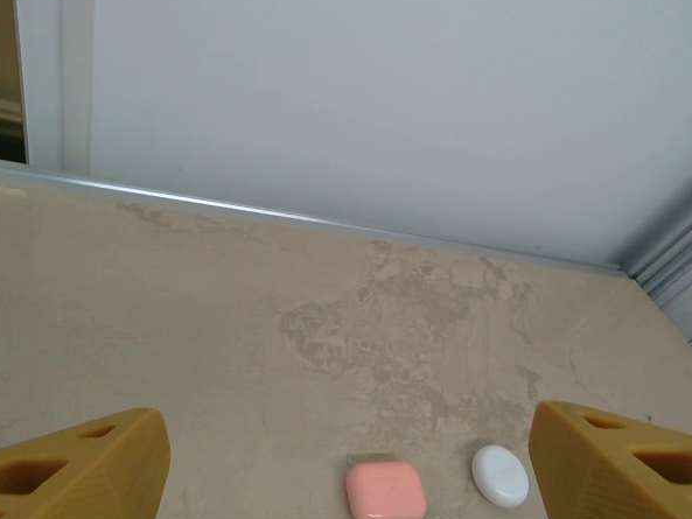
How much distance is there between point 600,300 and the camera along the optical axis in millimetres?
694

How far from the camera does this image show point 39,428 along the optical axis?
11.48 inches

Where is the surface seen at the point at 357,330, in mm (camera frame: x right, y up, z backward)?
(12, -72, -460)

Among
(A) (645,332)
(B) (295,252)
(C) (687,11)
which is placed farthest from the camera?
(A) (645,332)

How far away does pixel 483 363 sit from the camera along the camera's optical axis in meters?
0.497

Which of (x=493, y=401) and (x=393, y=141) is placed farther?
(x=393, y=141)

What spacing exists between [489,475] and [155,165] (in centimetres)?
50.0

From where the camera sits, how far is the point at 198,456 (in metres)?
0.317

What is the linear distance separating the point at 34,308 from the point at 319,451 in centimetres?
24.8

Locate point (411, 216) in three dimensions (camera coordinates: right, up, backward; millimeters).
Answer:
(102, 67, -713)

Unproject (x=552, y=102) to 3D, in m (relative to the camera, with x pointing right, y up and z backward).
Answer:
(0.277, 0.211, -0.608)

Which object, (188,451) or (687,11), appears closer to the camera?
(188,451)

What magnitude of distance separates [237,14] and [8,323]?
13.87 inches

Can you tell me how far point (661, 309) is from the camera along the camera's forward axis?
812 mm

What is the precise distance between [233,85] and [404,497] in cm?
44.6

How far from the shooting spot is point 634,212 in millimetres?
815

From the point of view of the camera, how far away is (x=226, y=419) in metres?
0.344

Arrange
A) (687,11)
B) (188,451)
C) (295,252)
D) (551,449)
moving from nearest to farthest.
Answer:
1. (551,449)
2. (188,451)
3. (295,252)
4. (687,11)

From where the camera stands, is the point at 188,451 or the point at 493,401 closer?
the point at 188,451

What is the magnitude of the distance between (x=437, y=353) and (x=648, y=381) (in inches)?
12.75

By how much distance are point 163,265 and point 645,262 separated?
2.724 ft

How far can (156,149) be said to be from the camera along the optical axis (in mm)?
549

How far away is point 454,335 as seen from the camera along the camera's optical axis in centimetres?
51.2
